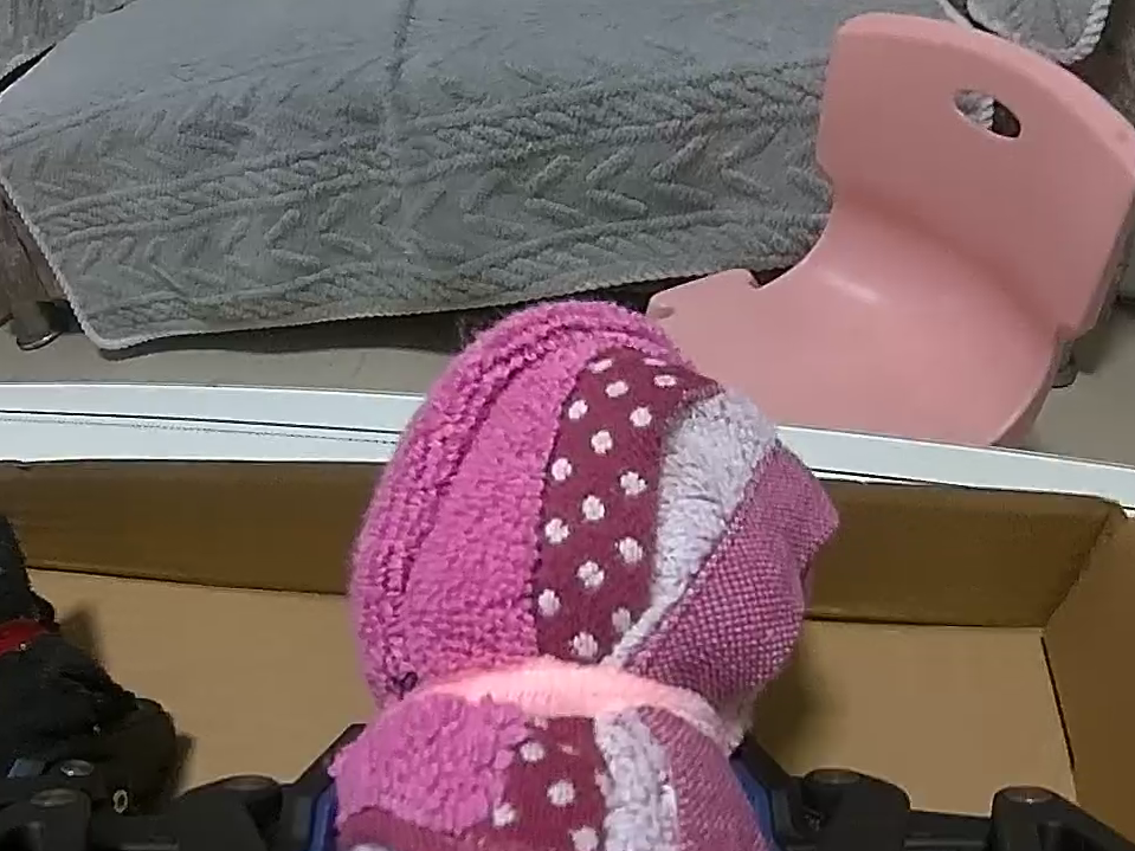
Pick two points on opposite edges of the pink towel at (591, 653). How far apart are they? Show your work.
Actual span ≈ 5.3 cm
Edge pixels: (356, 619), (768, 680)
Span in pixels = √((768 − 356)² + (680 − 619)²) = 416 px
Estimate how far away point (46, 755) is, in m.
0.15
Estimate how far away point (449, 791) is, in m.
0.08
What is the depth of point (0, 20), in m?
0.86
